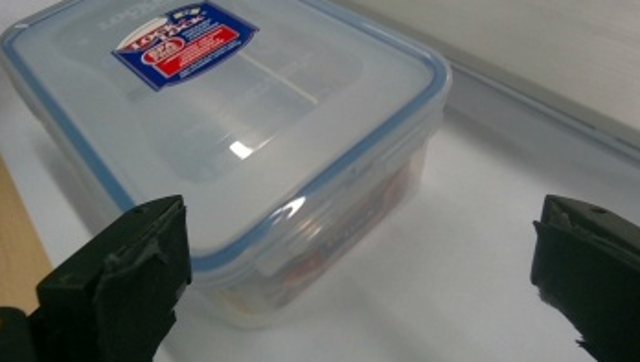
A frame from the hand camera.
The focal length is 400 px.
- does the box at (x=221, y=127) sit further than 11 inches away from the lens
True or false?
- False
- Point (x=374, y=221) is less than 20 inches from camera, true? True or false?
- True
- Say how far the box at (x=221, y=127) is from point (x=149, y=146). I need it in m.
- 0.027 meters
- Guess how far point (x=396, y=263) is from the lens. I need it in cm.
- 17.5 centimeters
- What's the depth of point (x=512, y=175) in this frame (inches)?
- 7.7 inches
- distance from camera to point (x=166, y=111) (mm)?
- 157 millimeters
